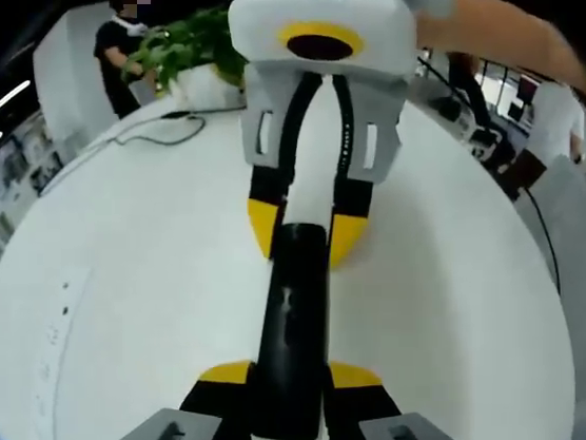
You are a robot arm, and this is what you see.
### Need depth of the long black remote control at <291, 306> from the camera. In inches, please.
4.7

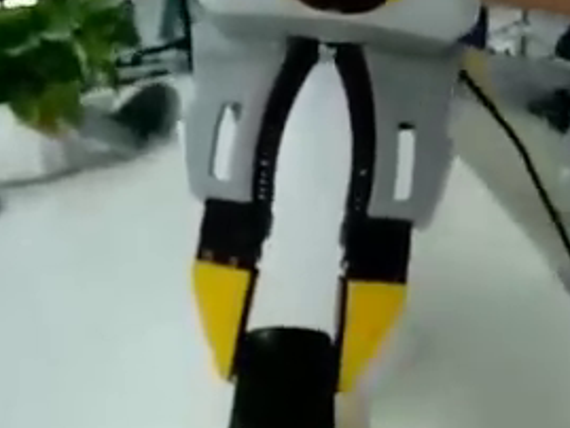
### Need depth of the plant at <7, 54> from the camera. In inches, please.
20.4

